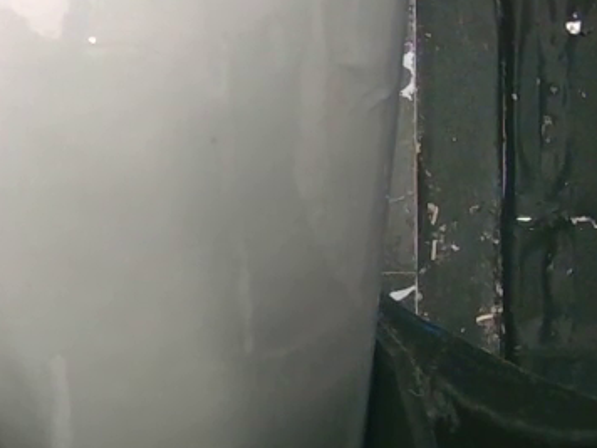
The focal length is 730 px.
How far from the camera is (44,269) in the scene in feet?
0.234

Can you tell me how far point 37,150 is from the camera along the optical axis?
0.066m

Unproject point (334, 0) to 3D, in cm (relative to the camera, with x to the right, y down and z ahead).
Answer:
(0.3, -2.2, 7.1)

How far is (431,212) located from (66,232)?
242mm

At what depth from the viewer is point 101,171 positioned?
0.222ft

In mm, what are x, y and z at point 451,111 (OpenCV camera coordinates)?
(60, -45, 302)

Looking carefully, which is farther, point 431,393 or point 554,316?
point 554,316

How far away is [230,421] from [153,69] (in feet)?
0.134

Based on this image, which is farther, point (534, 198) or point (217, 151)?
point (534, 198)

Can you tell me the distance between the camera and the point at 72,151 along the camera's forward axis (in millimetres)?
66

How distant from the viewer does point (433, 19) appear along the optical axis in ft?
0.996

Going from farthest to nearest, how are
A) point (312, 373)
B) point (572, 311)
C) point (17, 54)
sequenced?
point (572, 311) > point (312, 373) > point (17, 54)

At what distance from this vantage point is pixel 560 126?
0.301m

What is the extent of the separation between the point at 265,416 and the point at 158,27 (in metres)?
0.046

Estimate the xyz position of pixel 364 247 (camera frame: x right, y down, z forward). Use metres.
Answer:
(0.007, 0.003, 0.088)

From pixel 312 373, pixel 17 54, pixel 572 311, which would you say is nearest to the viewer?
pixel 17 54

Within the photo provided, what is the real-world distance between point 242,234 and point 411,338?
40 mm

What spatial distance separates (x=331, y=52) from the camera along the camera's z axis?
0.072 m

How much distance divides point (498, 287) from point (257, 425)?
0.229 metres

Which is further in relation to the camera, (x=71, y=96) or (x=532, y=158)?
(x=532, y=158)

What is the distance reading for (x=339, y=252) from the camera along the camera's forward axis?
84mm

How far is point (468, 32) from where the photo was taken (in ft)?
0.997
